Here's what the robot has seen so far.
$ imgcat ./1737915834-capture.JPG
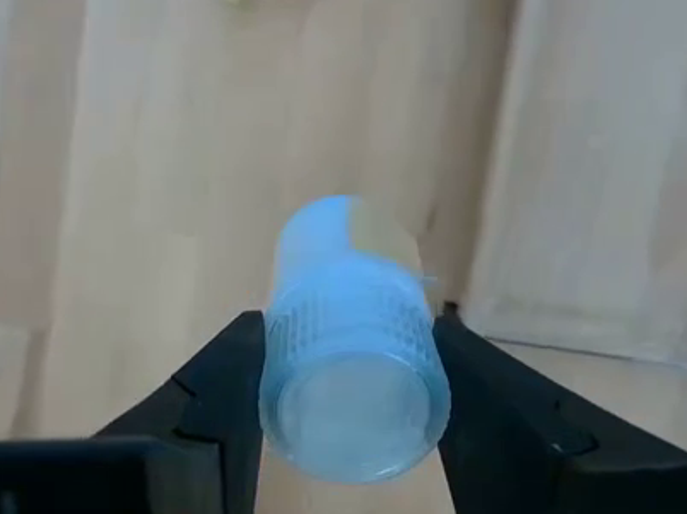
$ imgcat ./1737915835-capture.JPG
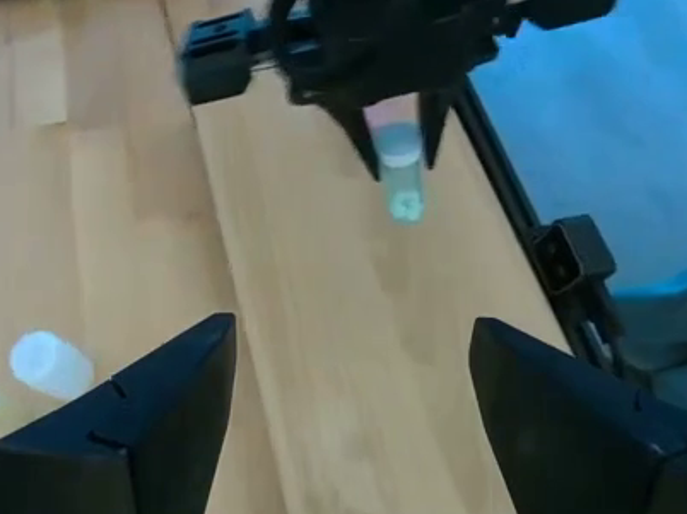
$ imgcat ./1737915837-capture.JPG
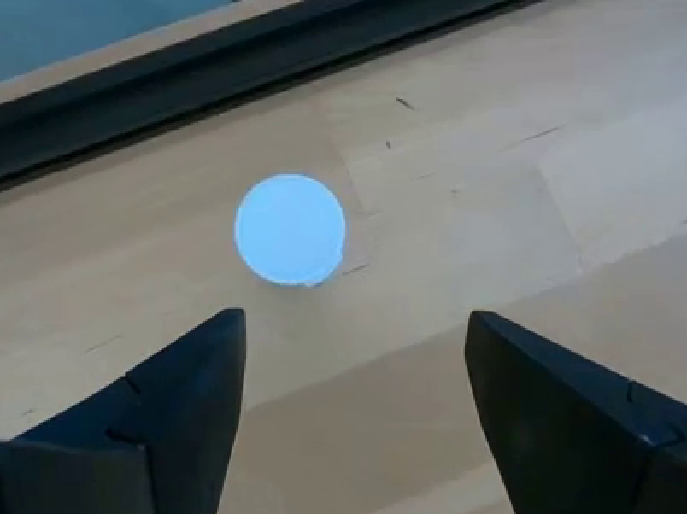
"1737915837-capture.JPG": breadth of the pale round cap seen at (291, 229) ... 1 inch
